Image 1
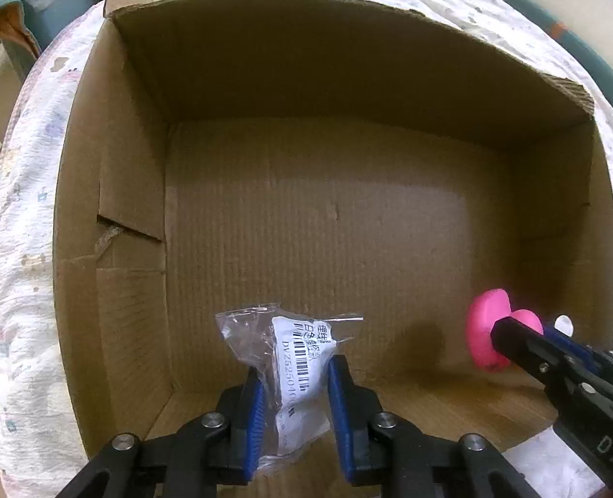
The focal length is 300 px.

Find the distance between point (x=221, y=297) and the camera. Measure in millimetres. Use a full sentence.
Point (x=221, y=297) has a depth from the camera of 166 millimetres.
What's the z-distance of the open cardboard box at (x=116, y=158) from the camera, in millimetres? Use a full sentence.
The open cardboard box at (x=116, y=158) sits 100 millimetres from the camera.
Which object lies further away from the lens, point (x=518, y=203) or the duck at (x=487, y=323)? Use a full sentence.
For point (x=518, y=203) versus the duck at (x=487, y=323), the deeper object is point (x=518, y=203).
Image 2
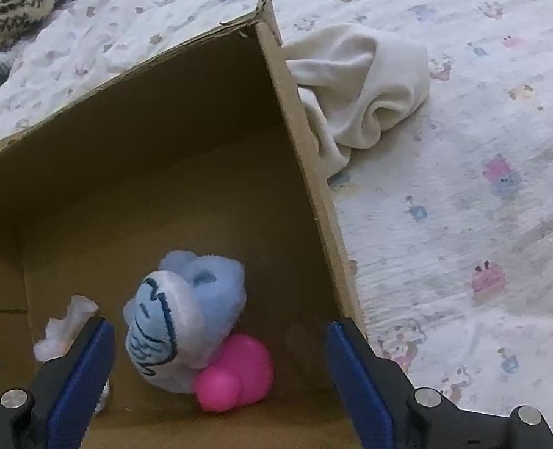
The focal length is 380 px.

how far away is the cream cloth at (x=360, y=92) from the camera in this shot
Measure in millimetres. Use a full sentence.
The cream cloth at (x=360, y=92) sits 236 millimetres from the camera.
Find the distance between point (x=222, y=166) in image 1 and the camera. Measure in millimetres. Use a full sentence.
Along the camera's viewing axis, point (x=222, y=166) in image 1 is 174 millimetres out.
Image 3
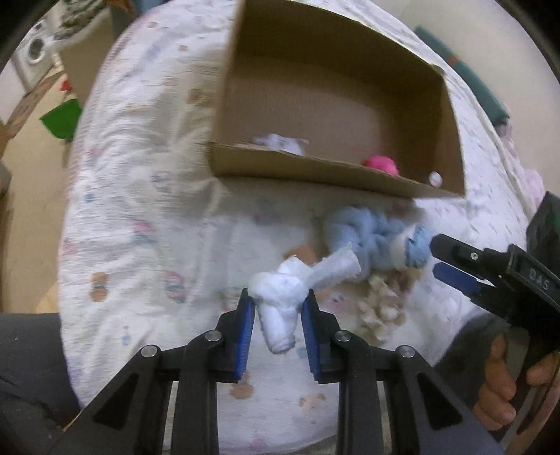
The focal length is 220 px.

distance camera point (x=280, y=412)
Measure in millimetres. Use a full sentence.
The distance between the camera and point (x=280, y=412) comes out to 134 millimetres.
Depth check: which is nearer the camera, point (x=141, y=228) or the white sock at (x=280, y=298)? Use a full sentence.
Of point (x=141, y=228) and the white sock at (x=280, y=298), the one in front from the camera's view is the white sock at (x=280, y=298).
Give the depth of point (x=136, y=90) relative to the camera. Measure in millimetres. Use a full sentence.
From the viewpoint of this photo, point (x=136, y=90) is 183 millimetres away.
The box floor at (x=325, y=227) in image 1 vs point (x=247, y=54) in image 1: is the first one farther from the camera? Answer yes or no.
Yes.
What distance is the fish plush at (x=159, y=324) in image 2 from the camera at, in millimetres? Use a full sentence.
The fish plush at (x=159, y=324) in image 2 is at a depth of 156 millimetres.
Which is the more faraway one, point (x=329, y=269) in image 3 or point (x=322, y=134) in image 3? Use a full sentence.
Looking at point (x=329, y=269) in image 3 and point (x=322, y=134) in image 3, the one further back is point (x=322, y=134) in image 3.
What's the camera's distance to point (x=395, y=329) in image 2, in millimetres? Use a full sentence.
The camera sees point (x=395, y=329) in image 2 at a depth of 209 millimetres.
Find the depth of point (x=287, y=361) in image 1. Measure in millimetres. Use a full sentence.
From the look of it, point (x=287, y=361) in image 1 is 94 millimetres from the camera.
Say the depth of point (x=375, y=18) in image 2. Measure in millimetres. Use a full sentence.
Point (x=375, y=18) in image 2 is at a depth of 327 millimetres.
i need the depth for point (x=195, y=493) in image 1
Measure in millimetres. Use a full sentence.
Point (x=195, y=493) in image 1 is at a depth of 41 millimetres.
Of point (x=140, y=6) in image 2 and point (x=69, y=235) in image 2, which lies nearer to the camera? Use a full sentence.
Comparing point (x=140, y=6) in image 2 and point (x=69, y=235) in image 2, the smaller distance from the camera belongs to point (x=69, y=235) in image 2.
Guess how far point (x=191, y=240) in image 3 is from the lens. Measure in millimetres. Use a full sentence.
From where the picture was taken, point (x=191, y=240) in image 3 is about 172 millimetres away.
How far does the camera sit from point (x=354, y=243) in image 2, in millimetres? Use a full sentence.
Point (x=354, y=243) in image 2 lies at roughly 238 millimetres from the camera.
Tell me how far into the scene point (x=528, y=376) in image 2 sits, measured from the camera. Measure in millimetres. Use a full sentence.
The estimated depth of point (x=528, y=376) in image 2 from the camera is 157 millimetres.
